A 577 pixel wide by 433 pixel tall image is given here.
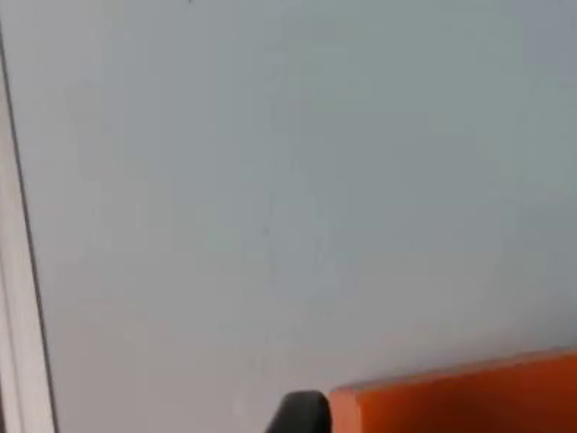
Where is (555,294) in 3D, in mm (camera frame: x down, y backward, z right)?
(18, -200, 61)

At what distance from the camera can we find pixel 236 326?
0.194 meters

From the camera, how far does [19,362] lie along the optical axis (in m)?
0.189

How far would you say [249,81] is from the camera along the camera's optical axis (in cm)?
20.6

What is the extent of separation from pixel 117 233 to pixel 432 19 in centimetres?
8.9

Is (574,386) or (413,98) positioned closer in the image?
(574,386)

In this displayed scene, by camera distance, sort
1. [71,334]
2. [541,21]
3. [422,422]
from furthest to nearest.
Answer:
1. [541,21]
2. [71,334]
3. [422,422]

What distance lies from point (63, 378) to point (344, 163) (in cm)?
7.5

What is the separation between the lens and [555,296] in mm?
200

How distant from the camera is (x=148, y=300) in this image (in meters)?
0.194

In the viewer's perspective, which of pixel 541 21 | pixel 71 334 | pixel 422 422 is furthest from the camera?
pixel 541 21

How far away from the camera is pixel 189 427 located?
0.189m

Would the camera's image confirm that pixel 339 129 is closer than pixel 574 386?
No

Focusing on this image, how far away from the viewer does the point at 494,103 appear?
0.209 metres

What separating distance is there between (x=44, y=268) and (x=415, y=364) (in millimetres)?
81

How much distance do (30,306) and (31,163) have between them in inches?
1.21

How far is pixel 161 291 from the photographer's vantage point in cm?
19.4

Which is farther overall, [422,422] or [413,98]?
[413,98]

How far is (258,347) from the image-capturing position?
193 millimetres

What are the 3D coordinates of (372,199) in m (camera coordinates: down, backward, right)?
(-0.004, -0.202, 0.019)

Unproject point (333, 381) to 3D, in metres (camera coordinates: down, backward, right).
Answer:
(0.035, -0.193, 0.010)

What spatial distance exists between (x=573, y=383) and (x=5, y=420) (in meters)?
0.113

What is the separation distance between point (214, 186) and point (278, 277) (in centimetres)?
2.5
